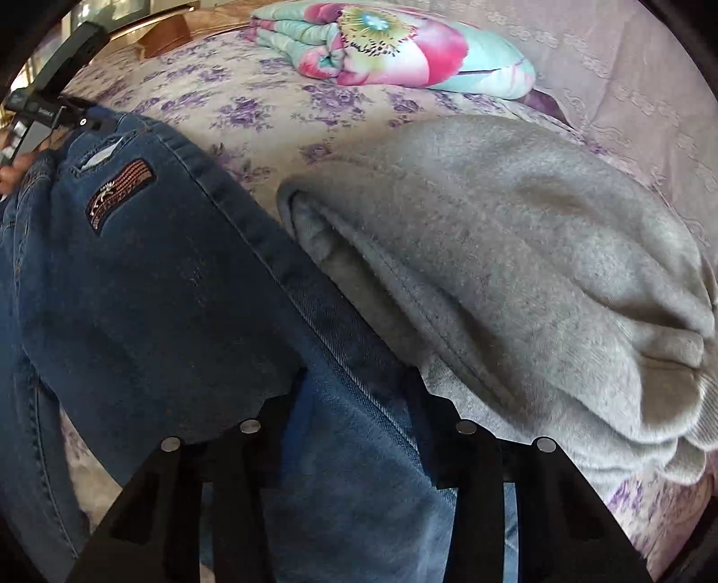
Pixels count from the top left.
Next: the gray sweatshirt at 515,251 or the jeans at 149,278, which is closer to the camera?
The gray sweatshirt
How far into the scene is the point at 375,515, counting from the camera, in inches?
3.5 in
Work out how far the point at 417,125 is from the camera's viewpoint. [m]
0.117 m
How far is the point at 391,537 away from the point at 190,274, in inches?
5.9 in
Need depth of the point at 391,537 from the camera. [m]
0.085 m
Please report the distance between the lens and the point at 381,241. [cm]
9.2 cm
